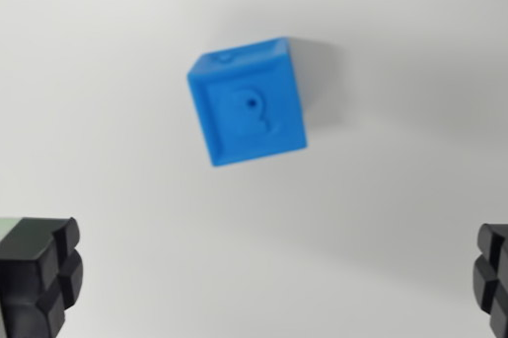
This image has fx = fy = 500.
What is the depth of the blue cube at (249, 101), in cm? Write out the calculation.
Physical span ≈ 5.3 cm
Endpoints: (198, 112), (297, 92)
Apparent span = √((297 − 198)² + (112 − 92)²) = 101 px
Distance from the camera = focal length × physical span ÷ apparent span = 500 × 5.3 ÷ 101 = 26.2 cm
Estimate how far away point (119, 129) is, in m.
0.318
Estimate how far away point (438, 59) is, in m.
0.307
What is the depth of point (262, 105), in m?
0.262
